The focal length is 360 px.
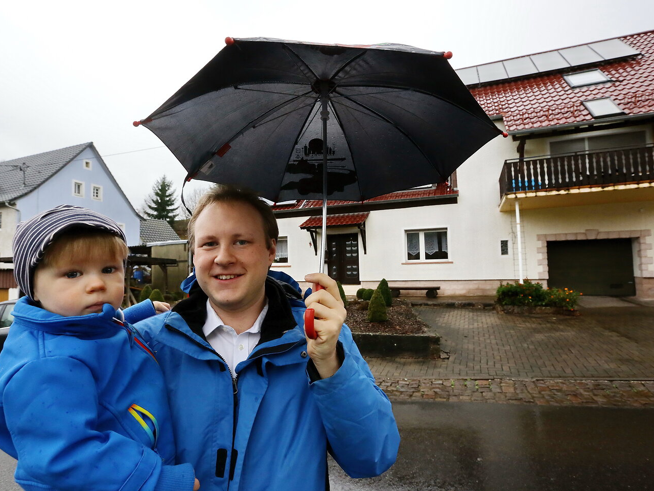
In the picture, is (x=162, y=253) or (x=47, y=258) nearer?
(x=47, y=258)

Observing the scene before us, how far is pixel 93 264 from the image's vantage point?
1.33 metres

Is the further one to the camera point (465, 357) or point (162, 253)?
point (162, 253)

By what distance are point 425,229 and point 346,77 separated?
46.2 ft

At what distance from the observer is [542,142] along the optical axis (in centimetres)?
1324

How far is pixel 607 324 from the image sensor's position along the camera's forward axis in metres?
8.87

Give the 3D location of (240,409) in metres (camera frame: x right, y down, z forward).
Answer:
(-0.30, 0.56, 1.24)

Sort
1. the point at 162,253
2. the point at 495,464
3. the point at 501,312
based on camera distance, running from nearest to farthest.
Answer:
the point at 495,464 → the point at 501,312 → the point at 162,253

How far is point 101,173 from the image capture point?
2737cm

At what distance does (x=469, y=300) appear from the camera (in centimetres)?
1270

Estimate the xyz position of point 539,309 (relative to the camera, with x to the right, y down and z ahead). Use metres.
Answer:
(6.41, 1.92, 10.56)

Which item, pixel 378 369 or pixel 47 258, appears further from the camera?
pixel 378 369

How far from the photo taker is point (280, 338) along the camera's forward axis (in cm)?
133

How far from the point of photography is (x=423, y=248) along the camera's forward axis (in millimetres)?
15121

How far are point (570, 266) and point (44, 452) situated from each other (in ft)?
51.7

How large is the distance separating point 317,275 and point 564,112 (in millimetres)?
14689

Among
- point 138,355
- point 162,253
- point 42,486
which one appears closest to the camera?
point 42,486

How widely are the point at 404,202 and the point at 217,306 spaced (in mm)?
1209

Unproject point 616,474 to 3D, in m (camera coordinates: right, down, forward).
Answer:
(2.66, 2.10, 3.19)

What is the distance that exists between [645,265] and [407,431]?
12.7 metres

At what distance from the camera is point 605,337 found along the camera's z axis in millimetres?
7783

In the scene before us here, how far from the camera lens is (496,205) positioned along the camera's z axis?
1368 centimetres

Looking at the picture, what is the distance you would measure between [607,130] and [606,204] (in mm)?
2637
